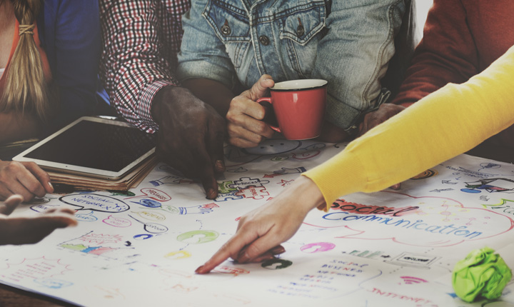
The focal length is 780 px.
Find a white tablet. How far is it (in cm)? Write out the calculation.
Location: (93, 148)
Edges: (13, 158), (154, 144)
Apparent size = √((154 − 13)² + (158 − 144)²) = 142 px
Actual size ≈ 22.7 cm
Distance from the camera = focal length × actual size / apparent size = 780 × 22.7 / 142 = 124.7 cm
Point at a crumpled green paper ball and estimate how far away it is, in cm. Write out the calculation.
Location: (480, 275)
Edges: (453, 288), (506, 264)
Apparent size = √((506 − 453)² + (288 − 264)²) = 58 px
Actual size ≈ 6.2 cm
Distance from the camera = focal length × actual size / apparent size = 780 × 6.2 / 58 = 83.4 cm
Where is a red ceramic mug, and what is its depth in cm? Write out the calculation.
Location: (298, 107)
Edges: (297, 139), (300, 80)
Apparent size = √((300 − 297)² + (139 − 80)²) = 59 px
Actual size ≈ 8.9 cm
Distance from the camera = focal length × actual size / apparent size = 780 × 8.9 / 59 = 117.7 cm
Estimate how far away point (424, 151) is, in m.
0.923
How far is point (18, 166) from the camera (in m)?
1.187
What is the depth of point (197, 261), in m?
0.937
